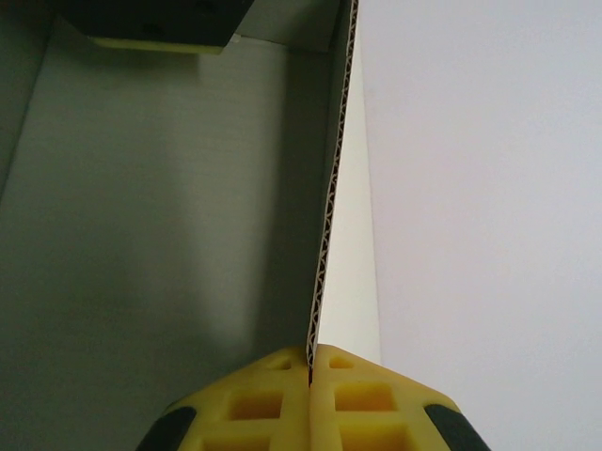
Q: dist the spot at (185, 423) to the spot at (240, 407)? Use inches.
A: 0.5
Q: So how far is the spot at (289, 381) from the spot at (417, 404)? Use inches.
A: 1.0
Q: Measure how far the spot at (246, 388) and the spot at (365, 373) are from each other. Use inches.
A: 0.9
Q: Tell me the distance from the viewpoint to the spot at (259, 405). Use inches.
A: 2.8
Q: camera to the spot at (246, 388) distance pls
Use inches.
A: 2.8
